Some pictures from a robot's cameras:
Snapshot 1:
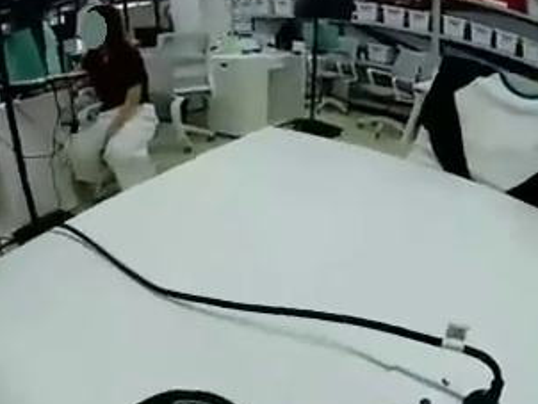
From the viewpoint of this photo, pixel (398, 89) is 3.56 m away.
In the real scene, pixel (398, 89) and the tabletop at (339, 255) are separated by 3.59 m, point to point.
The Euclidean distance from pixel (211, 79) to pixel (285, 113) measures 1.07 m.
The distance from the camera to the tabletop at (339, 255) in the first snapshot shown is 0.43 m.
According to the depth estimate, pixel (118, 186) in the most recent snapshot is 1.87 m from the camera.
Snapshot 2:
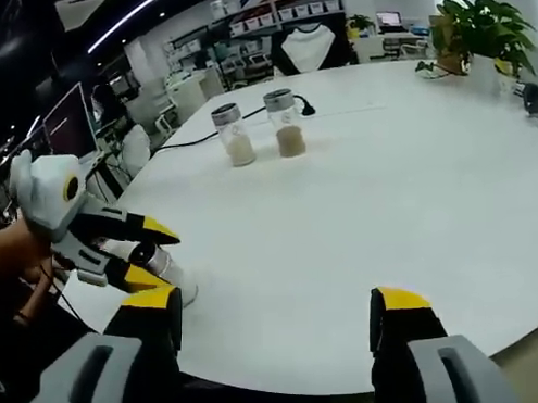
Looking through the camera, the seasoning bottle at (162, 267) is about 0.22 m away.
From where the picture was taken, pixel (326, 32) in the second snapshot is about 0.92 m away.
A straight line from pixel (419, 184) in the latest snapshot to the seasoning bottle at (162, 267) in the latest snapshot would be 0.35 m long.
